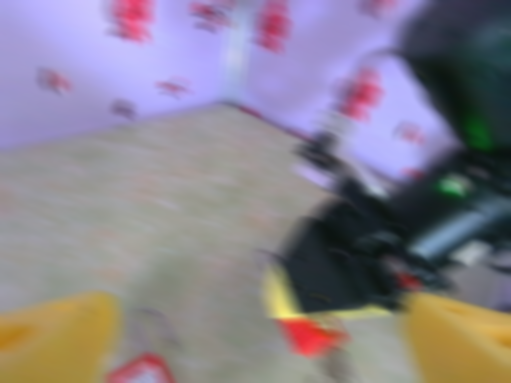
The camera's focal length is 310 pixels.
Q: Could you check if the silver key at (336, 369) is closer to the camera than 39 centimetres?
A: yes
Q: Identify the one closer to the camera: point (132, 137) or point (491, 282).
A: point (491, 282)
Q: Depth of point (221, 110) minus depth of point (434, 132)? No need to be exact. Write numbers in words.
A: twenty-four centimetres
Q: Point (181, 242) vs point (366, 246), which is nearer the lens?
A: point (366, 246)
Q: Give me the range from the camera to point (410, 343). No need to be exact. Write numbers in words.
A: nine centimetres
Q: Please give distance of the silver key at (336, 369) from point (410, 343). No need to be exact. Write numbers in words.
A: twelve centimetres
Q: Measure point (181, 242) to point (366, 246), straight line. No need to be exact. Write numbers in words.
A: thirty centimetres
